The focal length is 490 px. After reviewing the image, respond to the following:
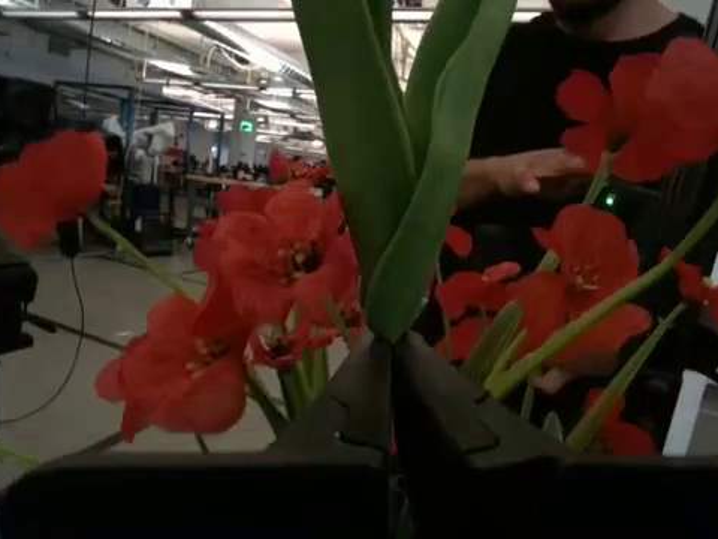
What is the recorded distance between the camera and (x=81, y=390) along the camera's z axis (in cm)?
233.1

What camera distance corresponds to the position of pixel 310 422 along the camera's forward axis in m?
0.065

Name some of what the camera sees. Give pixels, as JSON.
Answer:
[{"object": "black shirt", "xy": [527, 93]}]

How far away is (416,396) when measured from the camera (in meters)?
0.080

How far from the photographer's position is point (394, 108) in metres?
0.103

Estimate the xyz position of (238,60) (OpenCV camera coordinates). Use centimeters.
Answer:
(-121.9, -210.6, 486.9)

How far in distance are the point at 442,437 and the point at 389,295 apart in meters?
0.043

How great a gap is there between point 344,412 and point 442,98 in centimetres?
7.4

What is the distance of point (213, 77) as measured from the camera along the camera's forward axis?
15.994ft

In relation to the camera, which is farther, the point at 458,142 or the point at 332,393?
the point at 458,142

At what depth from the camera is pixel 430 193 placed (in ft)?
0.345

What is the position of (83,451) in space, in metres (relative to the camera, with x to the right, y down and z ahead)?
(-1.095, 0.720, 1.881)

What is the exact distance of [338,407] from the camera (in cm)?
6.9

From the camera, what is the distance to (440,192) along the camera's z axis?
10.6cm

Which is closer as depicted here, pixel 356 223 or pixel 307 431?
pixel 307 431

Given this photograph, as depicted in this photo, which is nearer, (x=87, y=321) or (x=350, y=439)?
(x=350, y=439)
